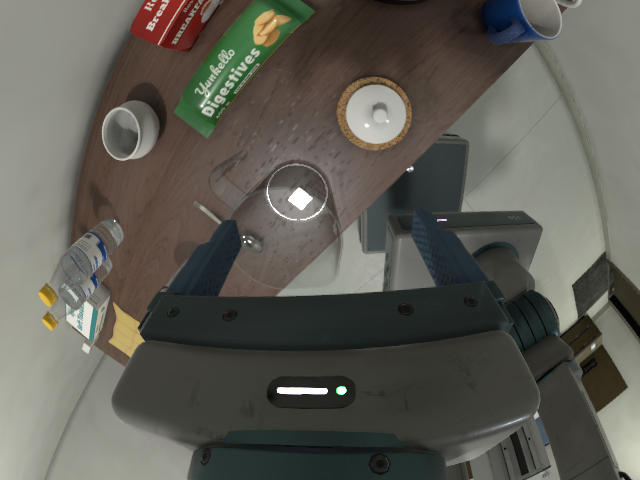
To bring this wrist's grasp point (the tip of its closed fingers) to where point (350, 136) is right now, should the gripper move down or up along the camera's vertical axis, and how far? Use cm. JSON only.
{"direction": "up", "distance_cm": 12.8}

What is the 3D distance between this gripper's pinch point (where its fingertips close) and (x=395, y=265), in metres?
0.345

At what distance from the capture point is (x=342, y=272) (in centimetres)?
148.8

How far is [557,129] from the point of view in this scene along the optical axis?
96.7cm

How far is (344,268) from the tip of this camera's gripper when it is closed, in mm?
1326

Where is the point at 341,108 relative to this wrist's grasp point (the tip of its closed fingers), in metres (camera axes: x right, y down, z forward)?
(0.025, -0.160, 0.146)

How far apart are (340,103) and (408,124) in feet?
0.309

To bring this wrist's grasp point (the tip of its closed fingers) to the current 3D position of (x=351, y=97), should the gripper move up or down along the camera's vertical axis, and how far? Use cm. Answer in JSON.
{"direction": "up", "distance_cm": 16.8}

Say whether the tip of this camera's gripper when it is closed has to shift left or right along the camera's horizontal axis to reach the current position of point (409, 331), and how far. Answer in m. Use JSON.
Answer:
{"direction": "right", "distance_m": 0.020}

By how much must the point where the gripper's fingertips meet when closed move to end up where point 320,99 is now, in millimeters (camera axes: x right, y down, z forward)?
(-2, -177, 150)

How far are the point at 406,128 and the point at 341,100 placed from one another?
0.094 m

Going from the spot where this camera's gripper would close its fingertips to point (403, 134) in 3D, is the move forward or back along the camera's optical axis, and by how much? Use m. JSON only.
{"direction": "forward", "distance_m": 0.159}

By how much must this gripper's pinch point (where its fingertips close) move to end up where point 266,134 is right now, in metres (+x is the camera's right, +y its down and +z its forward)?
(-0.077, -0.138, 0.176)

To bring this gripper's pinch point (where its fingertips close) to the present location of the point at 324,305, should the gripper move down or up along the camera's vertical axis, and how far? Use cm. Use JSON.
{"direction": "down", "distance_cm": 2.7}

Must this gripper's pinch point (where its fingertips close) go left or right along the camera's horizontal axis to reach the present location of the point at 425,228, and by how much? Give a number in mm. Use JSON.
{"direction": "right", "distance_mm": 54}

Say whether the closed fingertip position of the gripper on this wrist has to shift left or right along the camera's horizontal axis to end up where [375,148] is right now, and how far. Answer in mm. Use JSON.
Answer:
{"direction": "right", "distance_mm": 72}

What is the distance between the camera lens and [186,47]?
25.5 centimetres

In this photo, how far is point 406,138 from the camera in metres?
0.336

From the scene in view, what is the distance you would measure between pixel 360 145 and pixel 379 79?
93 mm

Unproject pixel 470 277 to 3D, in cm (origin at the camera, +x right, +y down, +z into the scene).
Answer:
(6.1, 1.5, 9.4)
